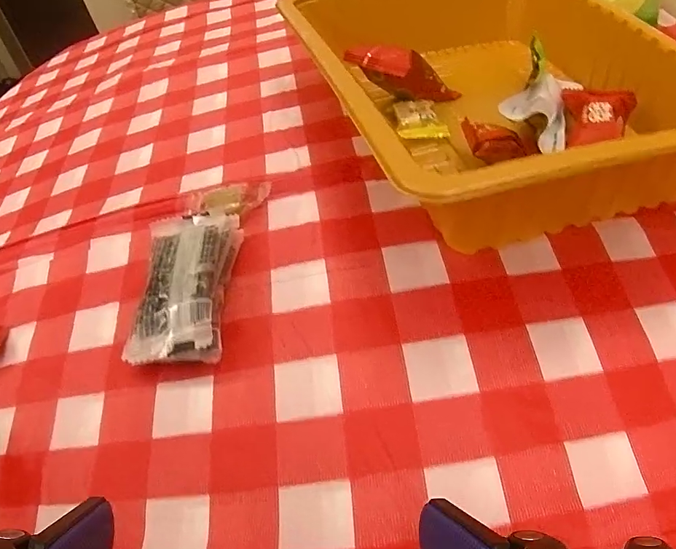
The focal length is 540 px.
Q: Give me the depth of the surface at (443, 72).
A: 387 millimeters
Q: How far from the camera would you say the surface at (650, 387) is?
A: 197 millimeters
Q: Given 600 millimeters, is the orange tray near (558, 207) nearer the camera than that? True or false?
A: true
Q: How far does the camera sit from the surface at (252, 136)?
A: 362 millimeters
